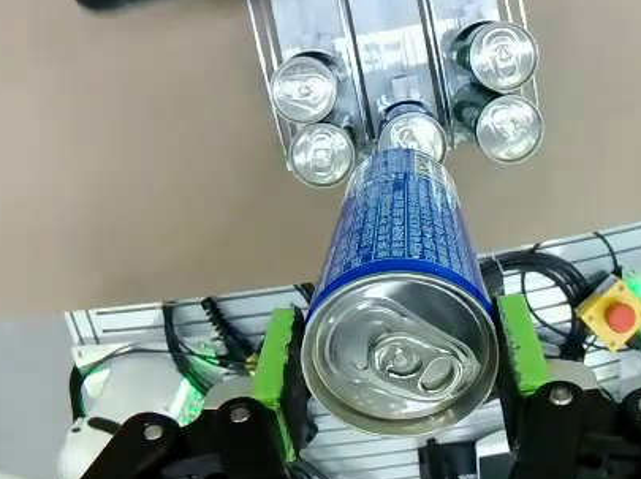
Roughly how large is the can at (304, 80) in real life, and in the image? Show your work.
True size ≈ 5.3 cm
Edge pixels: (304, 52), (304, 122)
Size in the image = 122 - 52 = 70 px
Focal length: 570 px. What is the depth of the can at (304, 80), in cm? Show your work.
Distance = focal length · true size / size in the image = 570 · 5.3 / 70 = 43.2 cm
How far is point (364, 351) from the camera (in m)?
0.14
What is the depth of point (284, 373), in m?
0.13
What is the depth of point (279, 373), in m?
0.13
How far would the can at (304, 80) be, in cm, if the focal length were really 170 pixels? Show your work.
Distance = focal length · true size / size in the image = 170 · 5.3 / 70 = 12.9 cm
